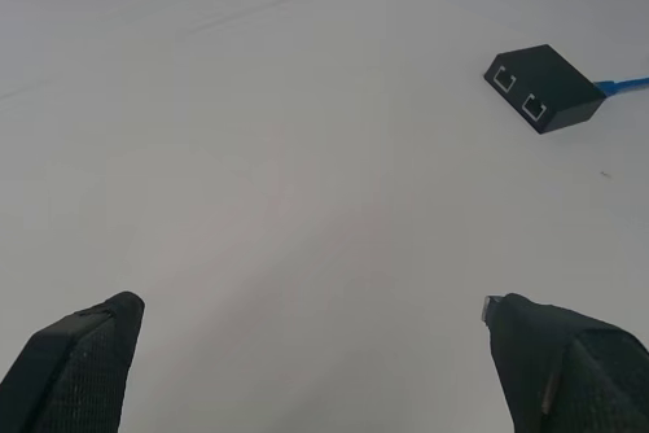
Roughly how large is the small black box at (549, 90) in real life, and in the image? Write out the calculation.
Physical span ≈ 6.3 cm
Edges: (511, 52), (581, 123)
Apparent span = √((581 - 511)² + (123 - 52)²) = 100 px
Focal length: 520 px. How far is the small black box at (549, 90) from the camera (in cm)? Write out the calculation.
Distance = focal length × physical span / apparent span = 520 × 6.3 / 100 = 32.8 cm
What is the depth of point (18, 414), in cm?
6.1
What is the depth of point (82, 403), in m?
0.073
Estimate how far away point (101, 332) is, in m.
0.082
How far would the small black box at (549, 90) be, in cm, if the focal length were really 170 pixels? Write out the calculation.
Distance = focal length × physical span / apparent span = 170 × 6.3 / 100 = 10.7 cm
